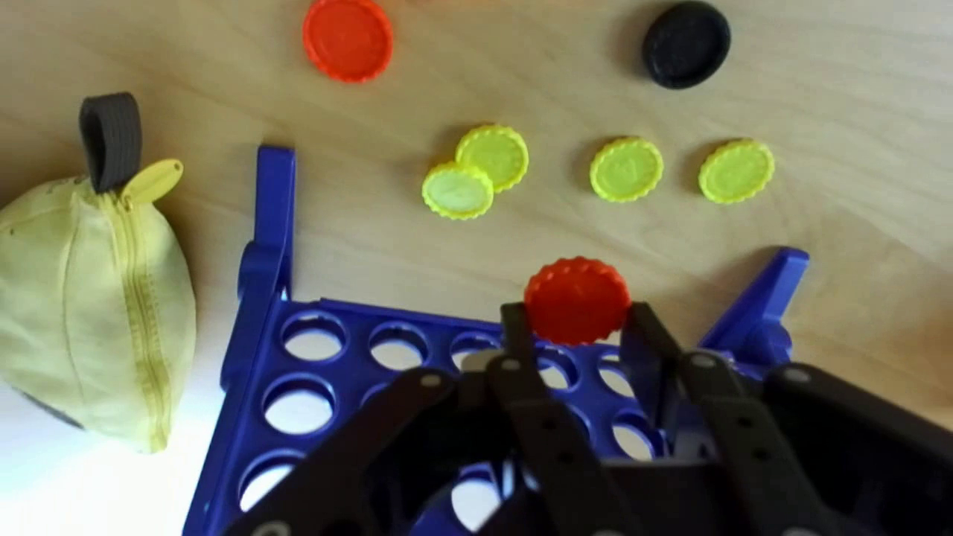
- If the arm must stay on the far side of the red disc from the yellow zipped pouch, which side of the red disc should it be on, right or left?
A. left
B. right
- B
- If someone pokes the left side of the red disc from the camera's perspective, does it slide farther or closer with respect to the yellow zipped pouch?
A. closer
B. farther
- B
